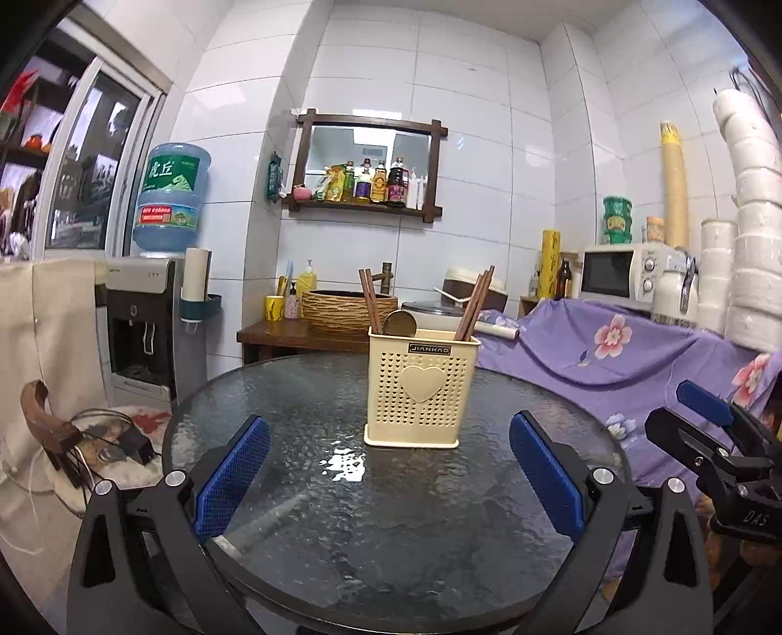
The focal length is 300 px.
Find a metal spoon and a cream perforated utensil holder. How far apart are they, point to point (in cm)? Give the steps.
Metal spoon: pixel (400, 324), depth ≈ 40.4 cm
Cream perforated utensil holder: pixel (419, 391), depth ≈ 37.5 cm
Difference in the image plane ≈ 8.9 cm
Depth difference = 40.4 - 37.5 = 2.9 cm
Total distance = sqrt(difference in the image plane^2 + depth difference^2) = sqrt(8.9^2 + 2.9^2) = 9.4 cm
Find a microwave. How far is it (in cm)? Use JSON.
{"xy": [623, 271], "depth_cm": 86.8}
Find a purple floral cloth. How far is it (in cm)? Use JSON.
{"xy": [611, 352], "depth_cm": 78.1}
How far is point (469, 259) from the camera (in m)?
1.469
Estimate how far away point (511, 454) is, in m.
0.379
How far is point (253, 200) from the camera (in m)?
0.974
